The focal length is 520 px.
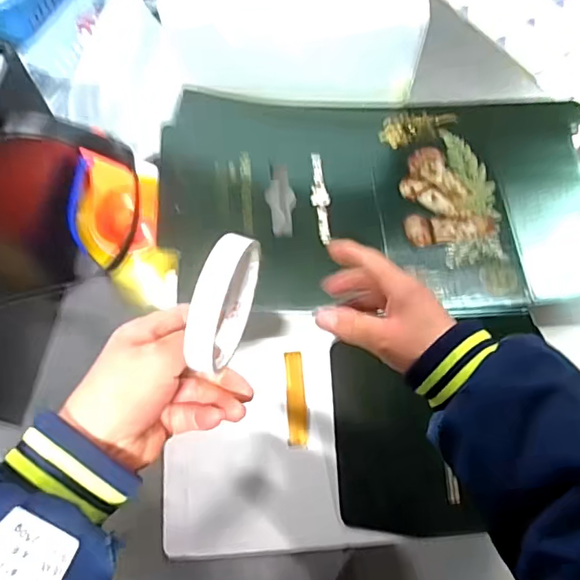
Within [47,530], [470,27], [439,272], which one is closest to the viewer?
[47,530]

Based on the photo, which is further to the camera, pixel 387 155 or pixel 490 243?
pixel 387 155

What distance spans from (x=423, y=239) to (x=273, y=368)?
0.764 ft

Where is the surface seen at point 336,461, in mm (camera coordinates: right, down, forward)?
(48, 179, 525)

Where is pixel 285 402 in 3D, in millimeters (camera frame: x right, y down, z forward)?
(-5, 122, 547)

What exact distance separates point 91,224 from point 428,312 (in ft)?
1.269

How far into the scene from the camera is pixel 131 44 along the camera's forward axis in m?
0.724

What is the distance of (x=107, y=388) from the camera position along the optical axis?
277 millimetres

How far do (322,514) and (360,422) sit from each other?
101mm

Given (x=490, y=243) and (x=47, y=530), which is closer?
(x=47, y=530)

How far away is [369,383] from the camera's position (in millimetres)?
544

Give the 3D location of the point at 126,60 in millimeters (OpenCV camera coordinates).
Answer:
(-211, -293, 721)

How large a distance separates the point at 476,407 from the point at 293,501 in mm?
262

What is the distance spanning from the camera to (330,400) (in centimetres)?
54.3

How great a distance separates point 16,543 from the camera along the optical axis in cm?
21.6

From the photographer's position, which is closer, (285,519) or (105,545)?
(105,545)

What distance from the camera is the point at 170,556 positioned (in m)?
0.491

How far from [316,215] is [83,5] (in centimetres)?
45.3

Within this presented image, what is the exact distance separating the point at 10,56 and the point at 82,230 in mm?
169

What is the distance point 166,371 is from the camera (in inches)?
11.44

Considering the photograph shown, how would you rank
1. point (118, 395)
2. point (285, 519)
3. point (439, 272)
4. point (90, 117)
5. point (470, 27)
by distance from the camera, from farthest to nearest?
point (470, 27) > point (90, 117) > point (439, 272) > point (285, 519) > point (118, 395)

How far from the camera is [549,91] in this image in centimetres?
73.3

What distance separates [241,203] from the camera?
2.000 feet
